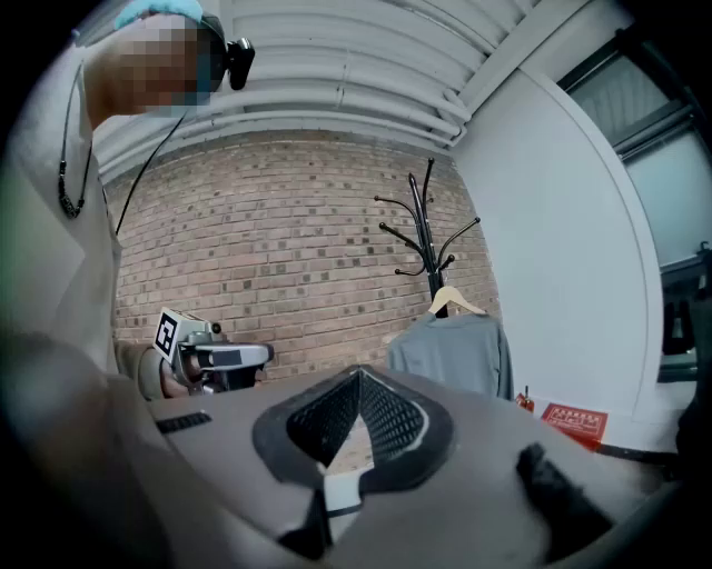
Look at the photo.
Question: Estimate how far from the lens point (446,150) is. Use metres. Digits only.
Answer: 1.402

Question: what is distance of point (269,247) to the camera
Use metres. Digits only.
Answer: 0.779

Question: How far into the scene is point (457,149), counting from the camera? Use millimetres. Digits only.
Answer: 1290

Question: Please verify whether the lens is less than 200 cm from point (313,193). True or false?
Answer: true

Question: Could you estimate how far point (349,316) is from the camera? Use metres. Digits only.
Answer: 0.825

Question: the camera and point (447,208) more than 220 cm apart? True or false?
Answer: false

